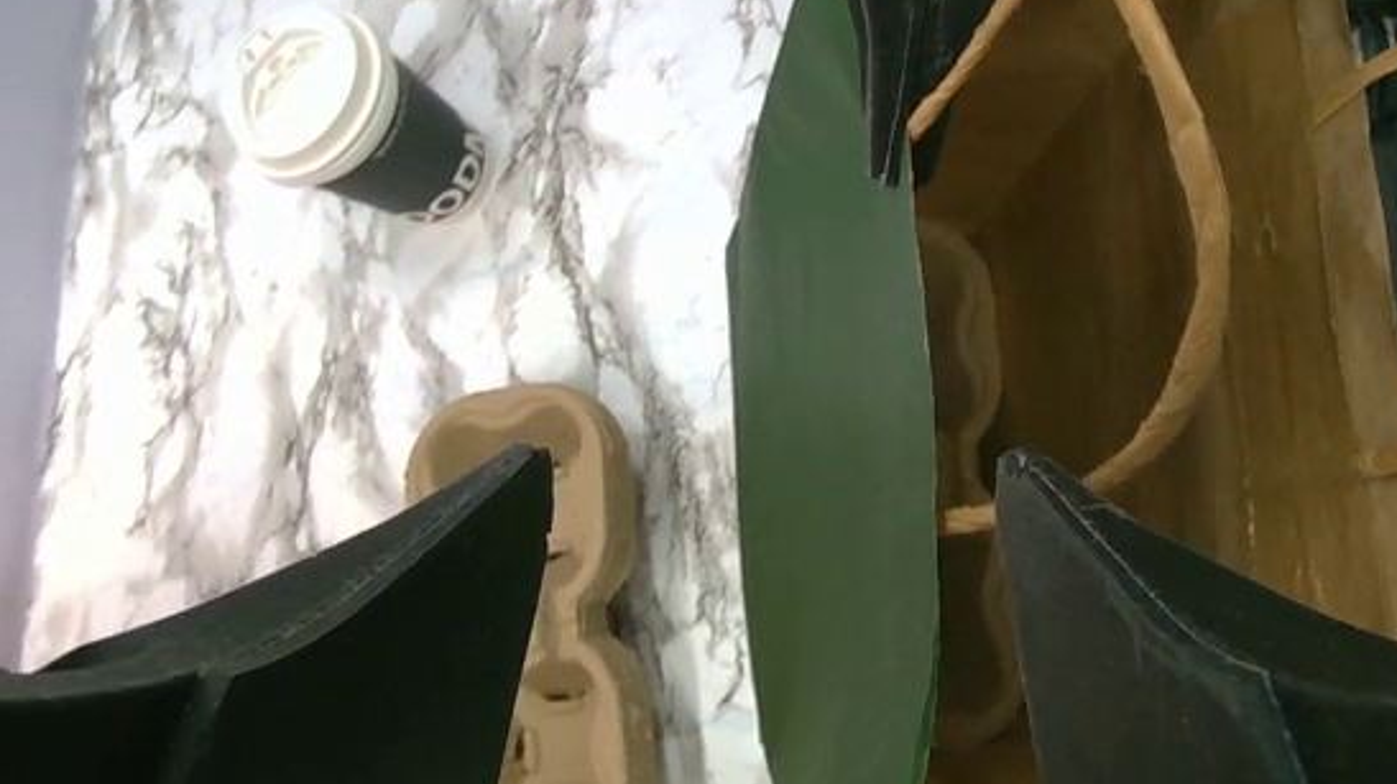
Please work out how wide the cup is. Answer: 3 in
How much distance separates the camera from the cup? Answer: 18 in
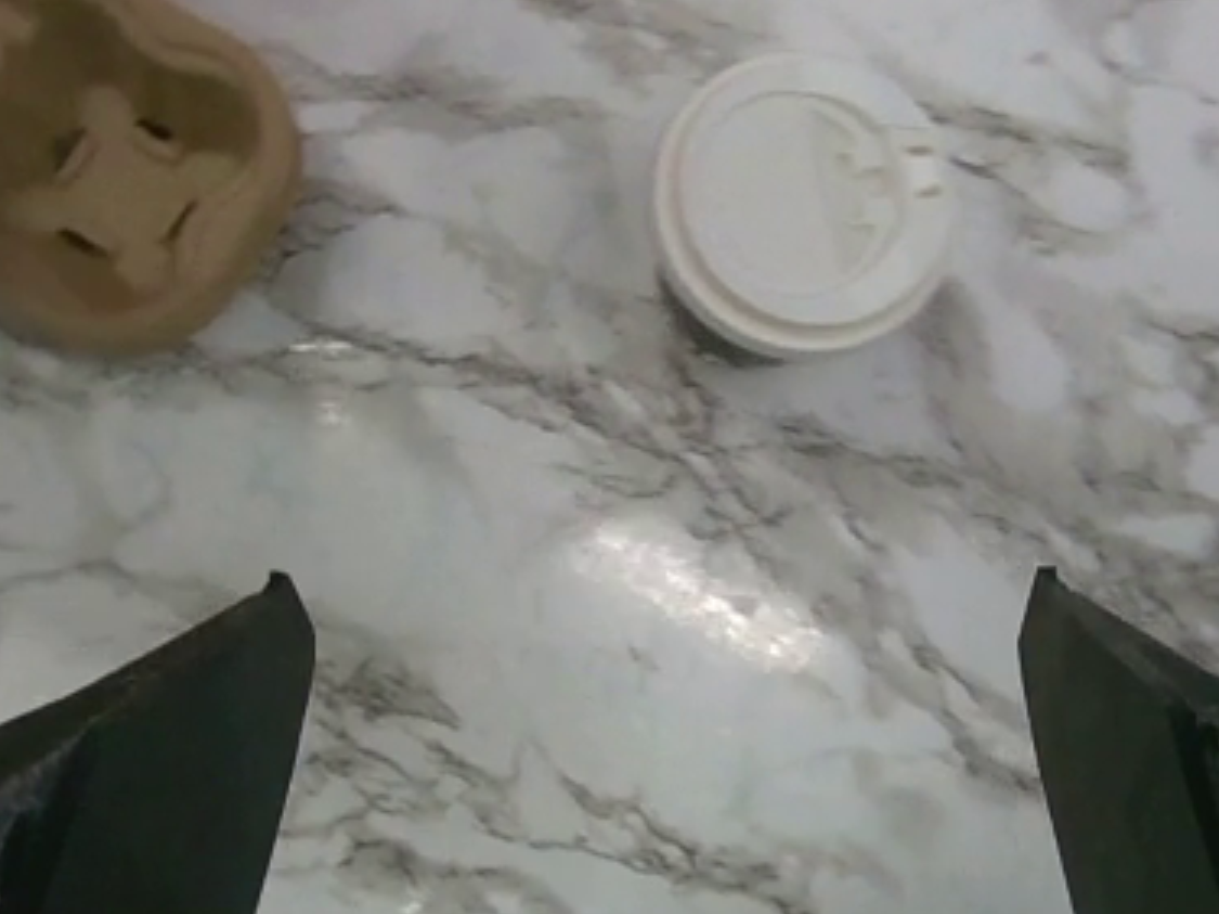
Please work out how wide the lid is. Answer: 3 in
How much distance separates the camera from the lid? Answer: 14 in
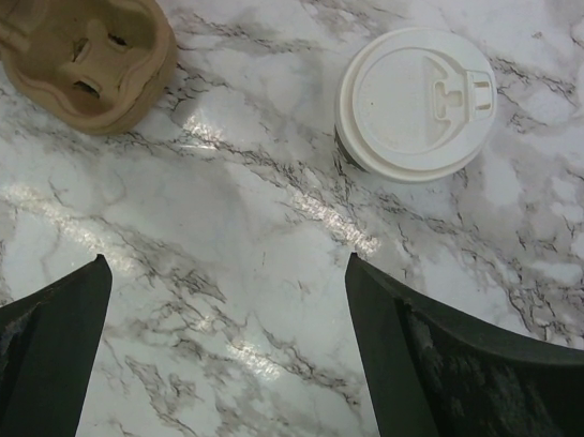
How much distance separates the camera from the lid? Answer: 9 in
